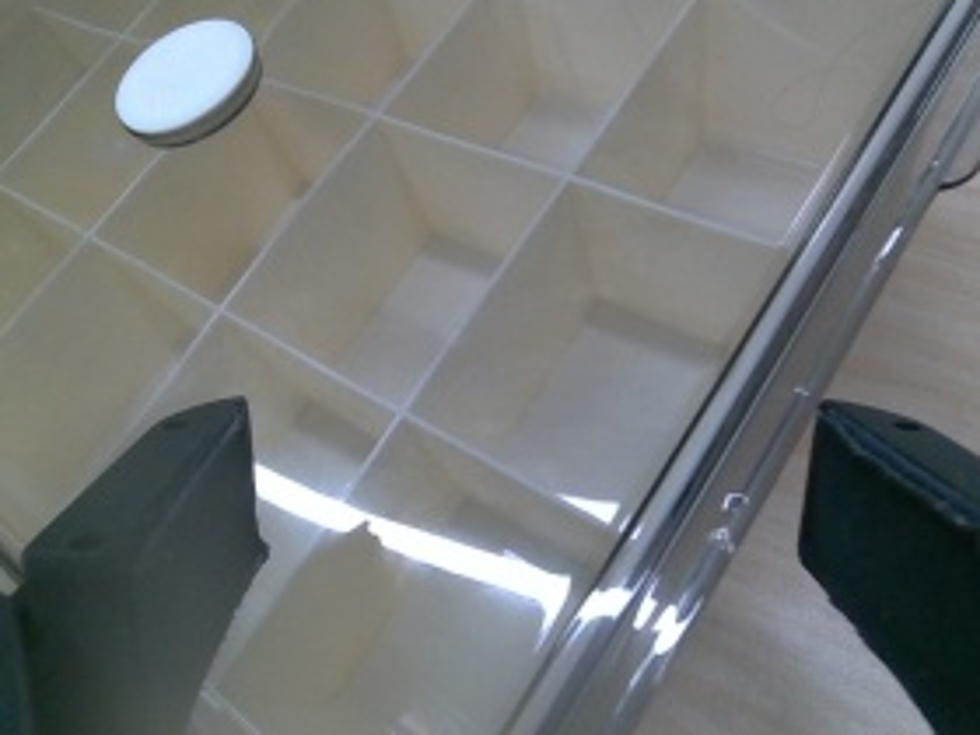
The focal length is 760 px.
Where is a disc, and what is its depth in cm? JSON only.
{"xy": [187, 78], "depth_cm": 16.7}
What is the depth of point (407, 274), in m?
0.224
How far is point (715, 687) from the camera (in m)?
0.158
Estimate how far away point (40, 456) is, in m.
0.216
